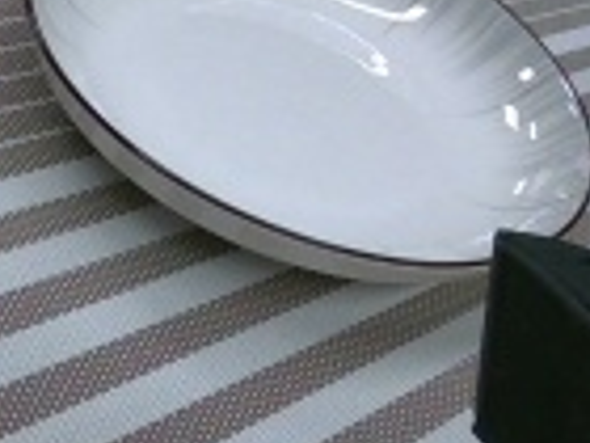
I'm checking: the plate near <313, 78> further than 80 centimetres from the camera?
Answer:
nope
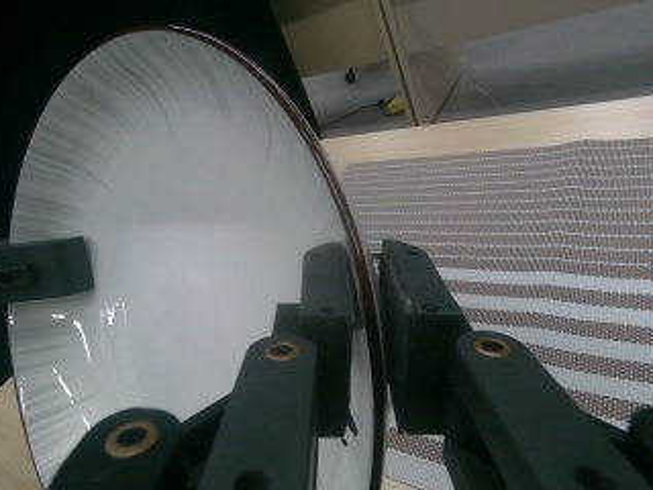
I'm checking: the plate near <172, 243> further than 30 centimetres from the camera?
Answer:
nope
